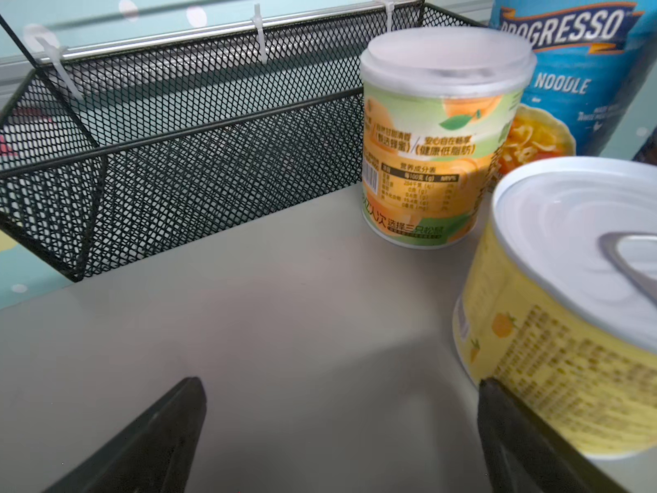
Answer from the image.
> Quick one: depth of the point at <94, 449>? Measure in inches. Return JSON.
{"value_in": 4.2}
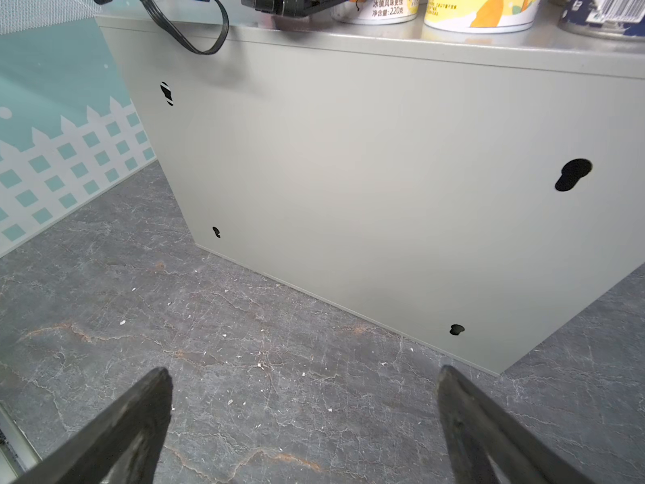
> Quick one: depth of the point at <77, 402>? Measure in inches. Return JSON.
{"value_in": 13.7}
